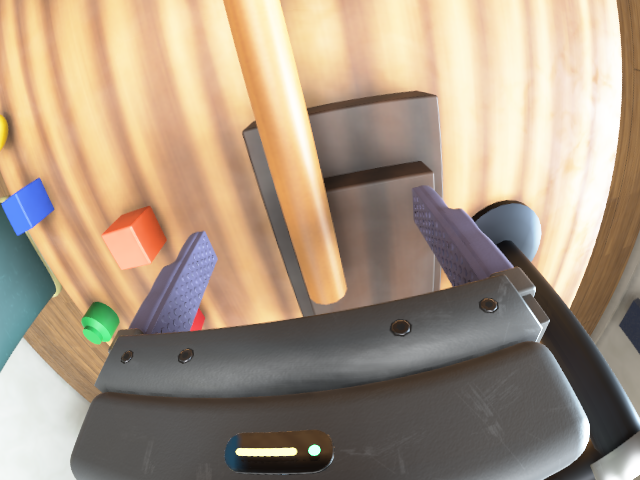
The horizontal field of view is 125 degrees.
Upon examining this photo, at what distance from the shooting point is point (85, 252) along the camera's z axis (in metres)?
0.252

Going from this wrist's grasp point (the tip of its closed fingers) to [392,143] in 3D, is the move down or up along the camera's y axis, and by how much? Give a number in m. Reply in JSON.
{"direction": "up", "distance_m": 0.050}

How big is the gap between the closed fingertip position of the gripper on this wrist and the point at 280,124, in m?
0.055

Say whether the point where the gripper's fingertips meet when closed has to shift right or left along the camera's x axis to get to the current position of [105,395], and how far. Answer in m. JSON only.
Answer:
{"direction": "left", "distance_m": 0.048}

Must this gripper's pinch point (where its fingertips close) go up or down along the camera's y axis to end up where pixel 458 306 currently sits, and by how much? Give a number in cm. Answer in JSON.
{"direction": "down", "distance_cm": 2.3}

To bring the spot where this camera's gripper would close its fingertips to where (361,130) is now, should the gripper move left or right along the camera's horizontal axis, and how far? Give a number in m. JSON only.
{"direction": "right", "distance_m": 0.030}

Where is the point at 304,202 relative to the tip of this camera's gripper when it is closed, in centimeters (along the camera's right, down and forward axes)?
(-0.1, -1.0, -1.6)

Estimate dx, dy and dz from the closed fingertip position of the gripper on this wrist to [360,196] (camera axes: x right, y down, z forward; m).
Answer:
(0.029, -0.016, 0.009)

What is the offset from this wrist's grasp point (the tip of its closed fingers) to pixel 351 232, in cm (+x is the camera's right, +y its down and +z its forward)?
(2.5, 0.3, 2.1)

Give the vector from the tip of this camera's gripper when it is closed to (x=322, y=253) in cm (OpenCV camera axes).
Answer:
(0.7, 1.5, 0.0)

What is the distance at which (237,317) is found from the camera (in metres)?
0.302

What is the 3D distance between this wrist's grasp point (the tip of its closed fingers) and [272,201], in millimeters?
45

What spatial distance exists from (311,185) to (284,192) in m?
0.013

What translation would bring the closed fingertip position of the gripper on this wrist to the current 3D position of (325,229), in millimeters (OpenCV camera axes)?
(9, 3, -4)

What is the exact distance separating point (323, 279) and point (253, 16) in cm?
13.4

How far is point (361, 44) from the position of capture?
0.555 ft

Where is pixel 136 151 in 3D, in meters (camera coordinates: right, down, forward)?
(-0.151, -0.073, 0.201)

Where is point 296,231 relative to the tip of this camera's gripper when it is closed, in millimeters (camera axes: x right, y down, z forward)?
(-6, 4, -6)

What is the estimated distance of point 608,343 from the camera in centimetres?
161.4
